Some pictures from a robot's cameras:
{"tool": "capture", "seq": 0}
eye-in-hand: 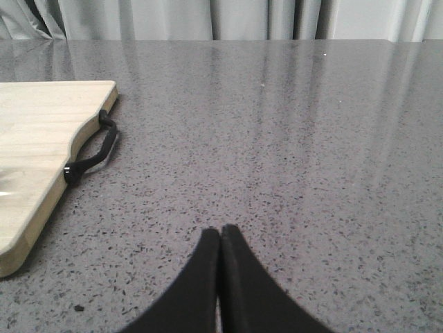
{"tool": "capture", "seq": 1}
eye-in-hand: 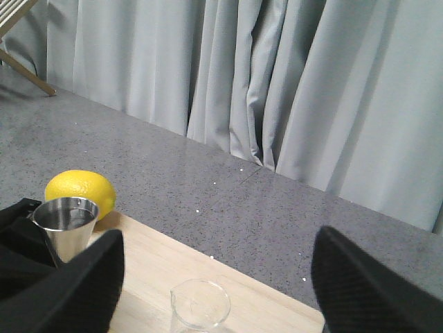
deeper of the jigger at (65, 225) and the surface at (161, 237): The surface at (161, 237).
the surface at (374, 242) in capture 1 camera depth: 0.528 m.
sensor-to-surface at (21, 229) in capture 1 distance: 0.287 m.
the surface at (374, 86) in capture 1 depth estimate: 0.598 m.
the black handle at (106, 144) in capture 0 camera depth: 0.283 m.
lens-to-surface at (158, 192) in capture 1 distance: 0.559 m.
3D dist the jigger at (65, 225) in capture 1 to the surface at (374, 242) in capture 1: 0.446 m.
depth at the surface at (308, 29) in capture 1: 0.590 m.
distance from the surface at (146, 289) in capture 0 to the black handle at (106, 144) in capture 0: 0.146 m.
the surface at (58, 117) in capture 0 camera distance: 0.313 m.
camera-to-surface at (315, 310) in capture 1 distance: 0.362 m.
